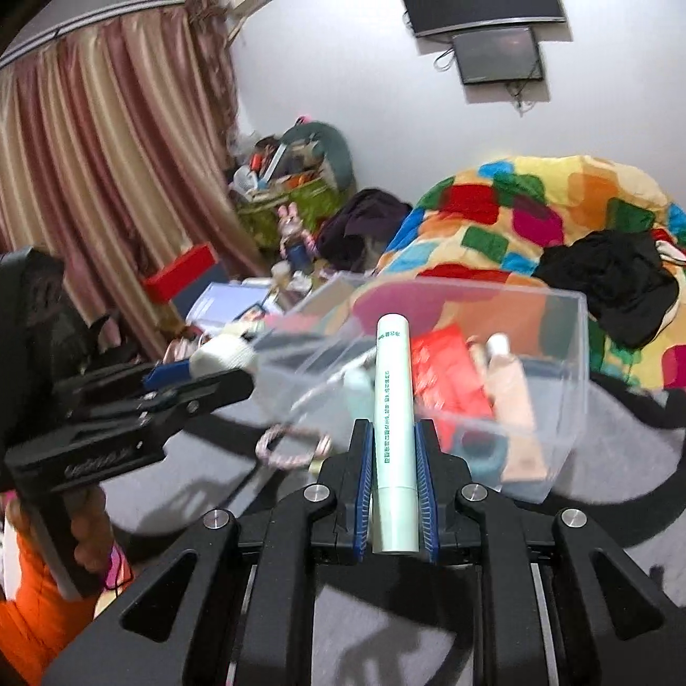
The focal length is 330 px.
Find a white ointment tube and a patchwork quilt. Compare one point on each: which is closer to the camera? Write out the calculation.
White ointment tube: at (397, 501), depth ~ 9.4 cm
Patchwork quilt: at (485, 222), depth ~ 71.3 cm
Depths: 9.4 < 71.3
Closer to the camera: white ointment tube
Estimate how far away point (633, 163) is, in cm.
104.9
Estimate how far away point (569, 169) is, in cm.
64.4
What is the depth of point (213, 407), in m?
0.15
